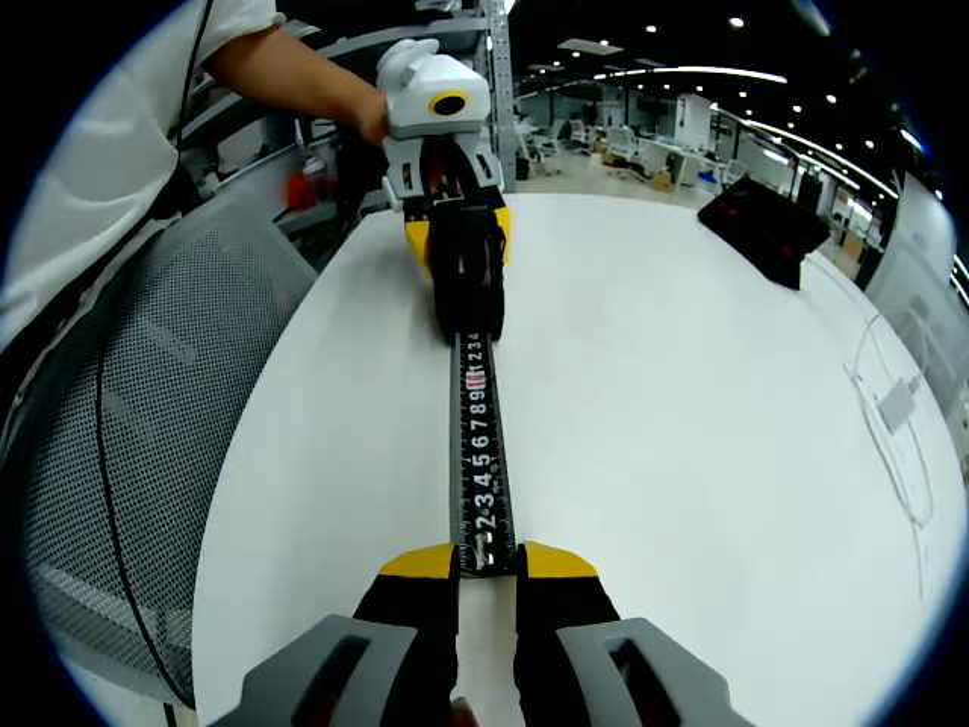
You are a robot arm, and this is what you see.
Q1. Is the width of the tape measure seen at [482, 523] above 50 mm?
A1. no

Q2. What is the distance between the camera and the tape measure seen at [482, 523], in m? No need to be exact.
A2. Looks like 0.12 m.

